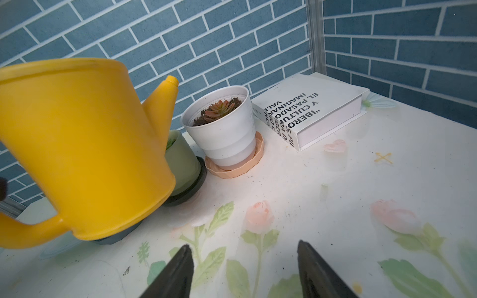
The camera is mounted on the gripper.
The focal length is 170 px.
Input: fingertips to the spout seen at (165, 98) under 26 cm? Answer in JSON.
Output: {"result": true}
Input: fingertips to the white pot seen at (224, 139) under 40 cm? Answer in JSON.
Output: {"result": true}
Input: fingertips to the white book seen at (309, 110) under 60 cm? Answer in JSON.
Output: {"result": true}
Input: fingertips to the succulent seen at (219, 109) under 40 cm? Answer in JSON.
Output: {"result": true}
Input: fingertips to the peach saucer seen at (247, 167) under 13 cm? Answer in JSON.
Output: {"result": false}
